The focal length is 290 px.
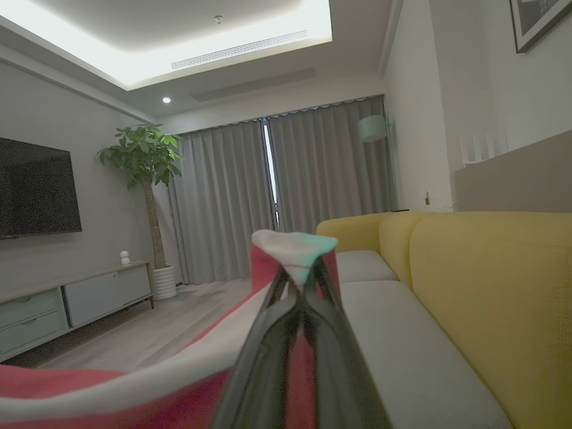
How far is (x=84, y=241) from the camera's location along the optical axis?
2708 mm

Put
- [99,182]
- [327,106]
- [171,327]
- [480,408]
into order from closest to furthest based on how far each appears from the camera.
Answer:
[480,408] < [171,327] < [99,182] < [327,106]

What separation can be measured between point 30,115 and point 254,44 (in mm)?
2002

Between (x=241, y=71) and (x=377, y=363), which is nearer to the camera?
(x=377, y=363)

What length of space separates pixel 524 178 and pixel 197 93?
3404 mm

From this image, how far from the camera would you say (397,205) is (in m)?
3.448

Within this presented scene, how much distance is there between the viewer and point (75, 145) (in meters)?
2.802

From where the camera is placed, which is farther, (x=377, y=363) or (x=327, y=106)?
(x=327, y=106)

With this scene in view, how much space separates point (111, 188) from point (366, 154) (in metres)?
2.841

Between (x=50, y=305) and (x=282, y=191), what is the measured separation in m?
2.533

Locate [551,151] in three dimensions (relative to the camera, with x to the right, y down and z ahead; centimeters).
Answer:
(77.9, -18.9, 82.3)

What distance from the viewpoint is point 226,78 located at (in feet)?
10.894

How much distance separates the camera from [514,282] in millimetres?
519

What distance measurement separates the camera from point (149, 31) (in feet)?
8.948

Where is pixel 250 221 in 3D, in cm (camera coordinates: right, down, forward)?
(-45.6, 10.2, 383.8)

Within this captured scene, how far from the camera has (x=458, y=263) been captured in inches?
31.30

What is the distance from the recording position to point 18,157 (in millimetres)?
2188

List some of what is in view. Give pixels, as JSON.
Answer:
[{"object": "cloth", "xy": [292, 247]}]
